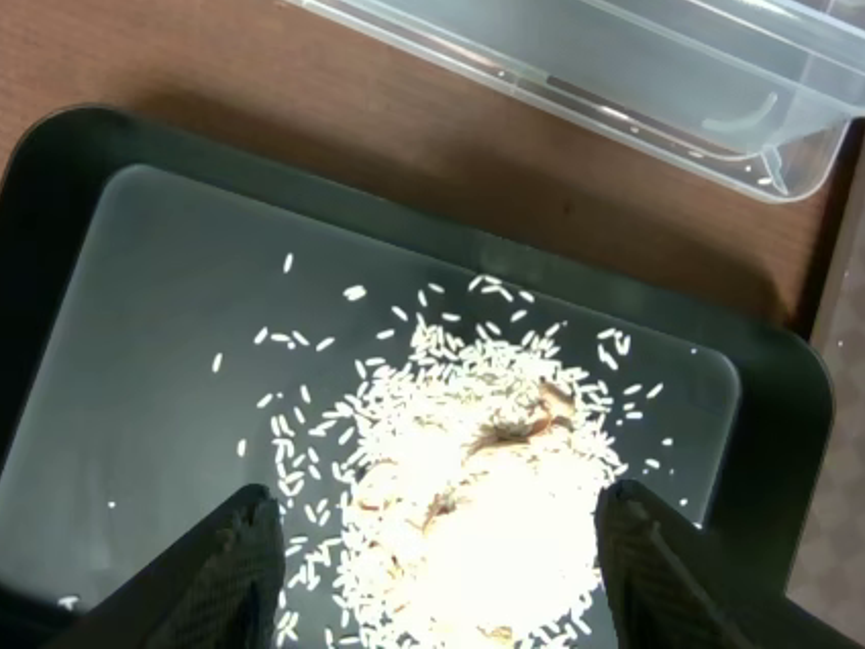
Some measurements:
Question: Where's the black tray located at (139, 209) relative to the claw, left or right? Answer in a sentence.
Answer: The side of the gripper that the black tray located at (139, 209) is on is the left.

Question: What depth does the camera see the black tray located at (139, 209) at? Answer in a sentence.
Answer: The depth of the black tray located at (139, 209) is 24.0 cm.

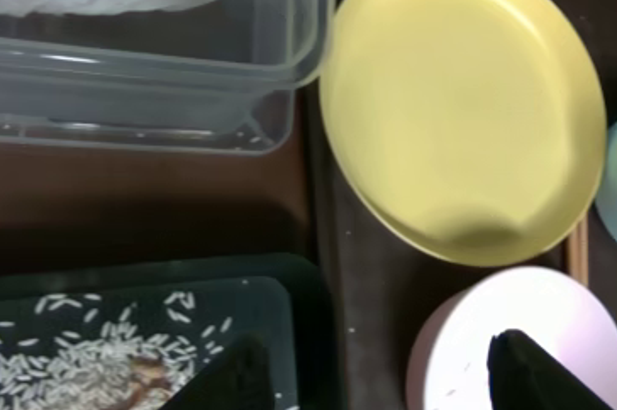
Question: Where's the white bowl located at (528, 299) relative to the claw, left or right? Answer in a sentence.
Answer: The side of the gripper that the white bowl located at (528, 299) is on is the right.

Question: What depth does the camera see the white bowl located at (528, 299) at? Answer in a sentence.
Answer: The depth of the white bowl located at (528, 299) is 28.4 cm.

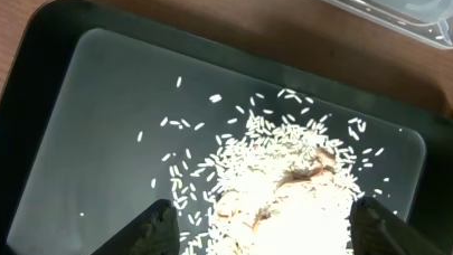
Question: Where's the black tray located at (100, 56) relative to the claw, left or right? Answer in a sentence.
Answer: The side of the gripper that the black tray located at (100, 56) is on is the left.

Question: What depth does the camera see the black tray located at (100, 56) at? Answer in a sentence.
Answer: The depth of the black tray located at (100, 56) is 24.0 cm.

